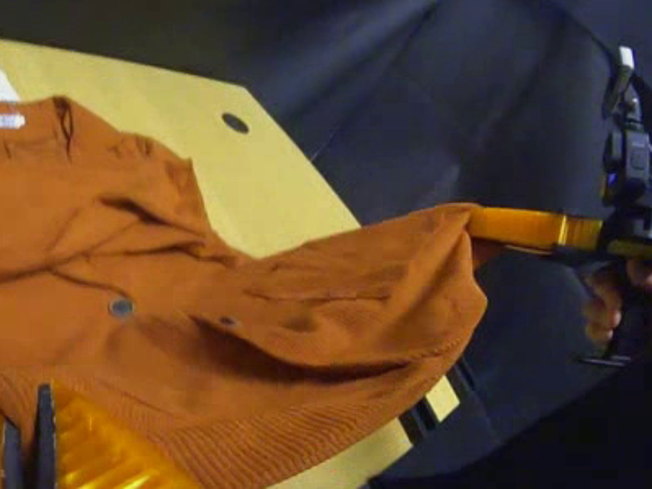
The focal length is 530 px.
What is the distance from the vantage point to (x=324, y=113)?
1.25 metres

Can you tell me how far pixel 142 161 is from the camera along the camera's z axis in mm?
551

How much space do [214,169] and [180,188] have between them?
0.504 ft

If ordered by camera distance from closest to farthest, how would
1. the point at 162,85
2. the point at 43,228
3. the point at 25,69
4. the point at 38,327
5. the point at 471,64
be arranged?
the point at 38,327 < the point at 43,228 < the point at 25,69 < the point at 162,85 < the point at 471,64

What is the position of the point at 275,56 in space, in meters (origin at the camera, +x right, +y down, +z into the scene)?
(-0.077, -0.410, 0.978)

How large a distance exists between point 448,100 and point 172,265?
37.16 inches

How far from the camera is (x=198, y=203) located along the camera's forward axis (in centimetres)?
57.7

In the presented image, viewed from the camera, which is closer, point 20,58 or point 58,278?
point 58,278

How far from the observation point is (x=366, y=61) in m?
1.17

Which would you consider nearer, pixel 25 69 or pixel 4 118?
pixel 4 118

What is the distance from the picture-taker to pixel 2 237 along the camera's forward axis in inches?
13.86

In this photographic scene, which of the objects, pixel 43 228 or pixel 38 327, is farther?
pixel 43 228

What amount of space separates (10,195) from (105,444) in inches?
14.43

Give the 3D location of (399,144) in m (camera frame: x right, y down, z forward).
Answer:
(0.192, -0.257, 1.269)

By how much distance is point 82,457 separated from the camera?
0.10 meters

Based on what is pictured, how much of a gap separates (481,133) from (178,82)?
72.5 centimetres

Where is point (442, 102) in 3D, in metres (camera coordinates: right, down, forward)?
(0.306, -0.351, 1.213)

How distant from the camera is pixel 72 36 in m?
0.65

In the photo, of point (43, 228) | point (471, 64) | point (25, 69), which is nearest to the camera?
point (43, 228)

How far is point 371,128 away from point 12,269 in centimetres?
107.9

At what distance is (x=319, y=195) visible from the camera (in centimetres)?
90.7

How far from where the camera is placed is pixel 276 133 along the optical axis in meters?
0.99

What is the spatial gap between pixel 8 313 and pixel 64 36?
541 millimetres
